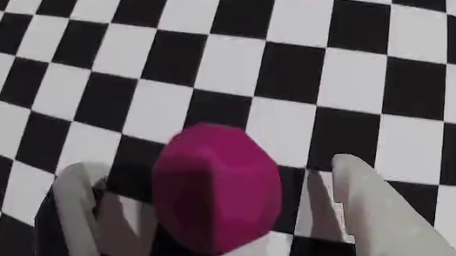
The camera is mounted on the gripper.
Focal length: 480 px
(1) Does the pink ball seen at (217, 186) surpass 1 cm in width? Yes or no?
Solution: Yes
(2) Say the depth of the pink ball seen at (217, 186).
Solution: About 10.6 cm
